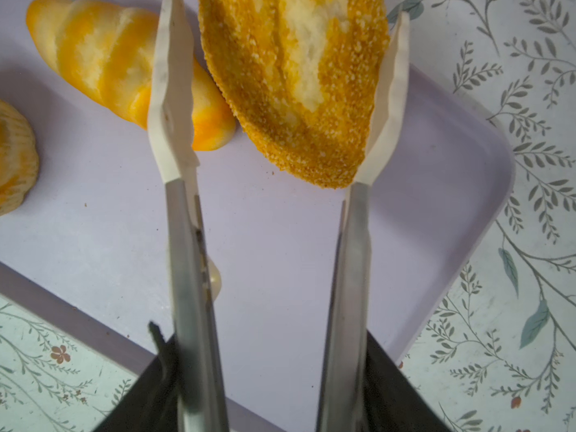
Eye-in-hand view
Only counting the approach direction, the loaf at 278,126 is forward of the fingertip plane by 3.1 in.
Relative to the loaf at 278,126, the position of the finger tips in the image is lower.
